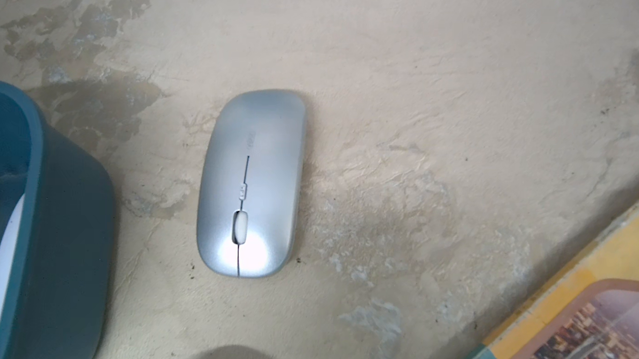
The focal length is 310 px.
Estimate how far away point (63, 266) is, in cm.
14.5
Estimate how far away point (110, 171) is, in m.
0.211
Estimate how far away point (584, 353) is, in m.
0.137
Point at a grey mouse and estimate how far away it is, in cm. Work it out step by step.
Position in the image: (248, 200)
Opposite edges: (240, 276), (260, 91)
Apparent size = sqrt((260 - 240)^2 + (276 - 91)^2) = 186 px
Real size: about 10.6 cm
Depth = focal length * real size / apparent size = 310 * 10.6 / 186 = 17.7 cm
